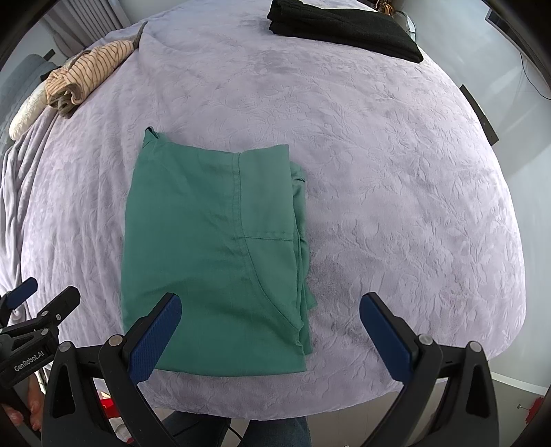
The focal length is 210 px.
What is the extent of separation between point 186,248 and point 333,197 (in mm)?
215

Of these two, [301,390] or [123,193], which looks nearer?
[301,390]

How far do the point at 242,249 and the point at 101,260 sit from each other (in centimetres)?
28.3

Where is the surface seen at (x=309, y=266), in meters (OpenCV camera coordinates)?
(0.047, 0.040, 0.253)

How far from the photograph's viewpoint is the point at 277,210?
0.277 metres

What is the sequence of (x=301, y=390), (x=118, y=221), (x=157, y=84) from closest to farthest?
(x=301, y=390) → (x=118, y=221) → (x=157, y=84)

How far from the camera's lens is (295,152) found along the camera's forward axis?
30.3cm

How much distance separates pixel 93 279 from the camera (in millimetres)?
291

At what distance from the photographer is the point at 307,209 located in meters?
0.282

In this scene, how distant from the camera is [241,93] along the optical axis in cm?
32.7

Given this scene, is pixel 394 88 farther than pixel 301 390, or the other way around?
pixel 394 88

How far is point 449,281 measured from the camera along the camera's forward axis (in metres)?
0.232

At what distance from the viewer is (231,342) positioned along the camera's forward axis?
9.31 inches

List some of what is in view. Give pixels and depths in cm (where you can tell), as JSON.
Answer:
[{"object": "crumpled striped beige garment", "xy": [86, 69]}, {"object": "folded black garment", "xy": [344, 27]}, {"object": "lavender bed cover", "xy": [395, 192], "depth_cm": 27.3}, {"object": "green garment", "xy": [214, 248], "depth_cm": 26.8}]

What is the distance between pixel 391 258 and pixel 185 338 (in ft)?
0.962

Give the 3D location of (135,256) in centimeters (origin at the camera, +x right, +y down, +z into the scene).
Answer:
(-20.7, 3.5, 27.6)

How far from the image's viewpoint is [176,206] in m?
0.296

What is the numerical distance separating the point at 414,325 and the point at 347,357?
0.343 ft
